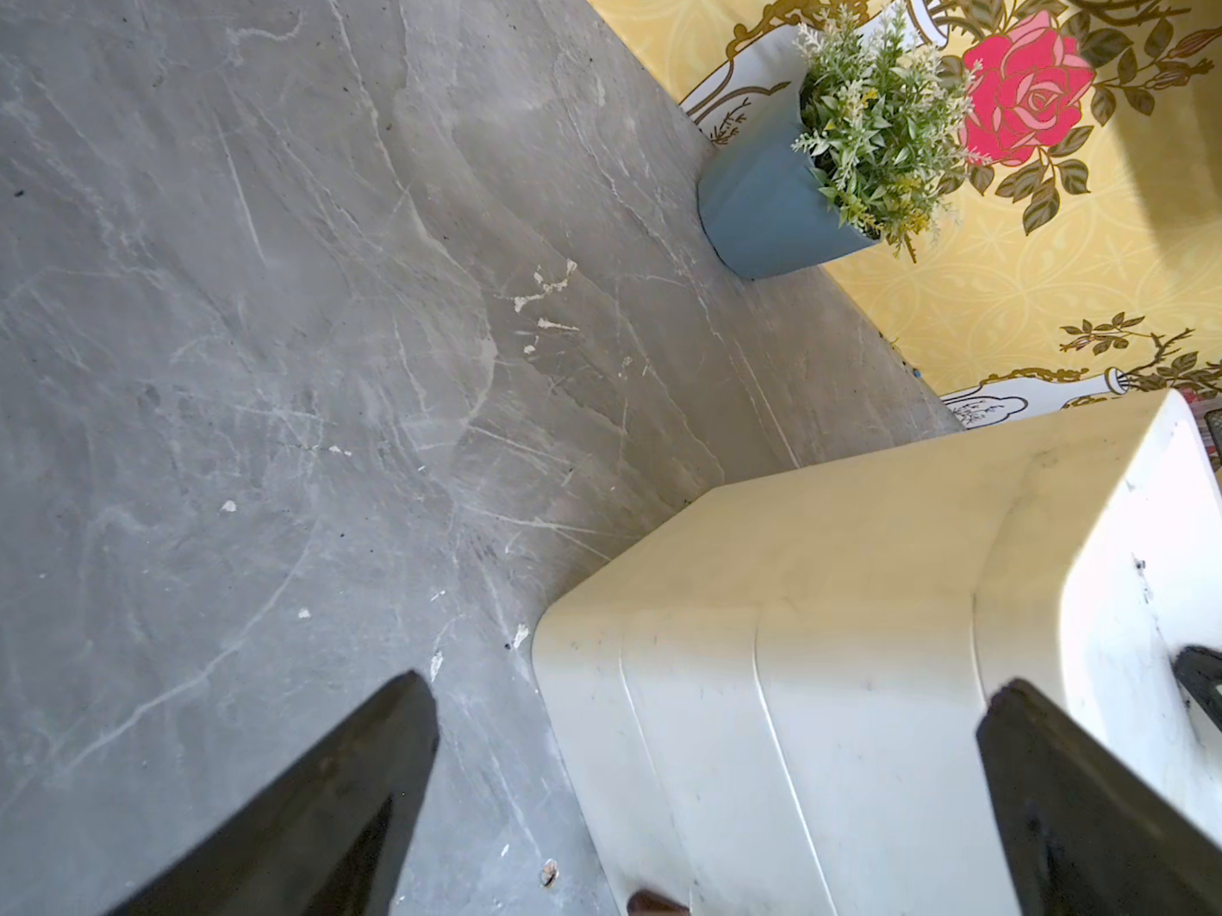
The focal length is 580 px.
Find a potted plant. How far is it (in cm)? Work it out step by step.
Location: (840, 174)
Opposite edges: (769, 110), (934, 225)
Apparent span = sqrt((934 - 769)**2 + (225 - 110)**2) = 201 px
Actual span ~ 14.4 cm
Depth = focal length * actual span / apparent span = 580 * 14.4 / 201 = 41.6 cm
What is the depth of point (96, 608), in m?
0.196
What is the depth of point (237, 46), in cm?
27.1
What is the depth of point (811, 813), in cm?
20.8
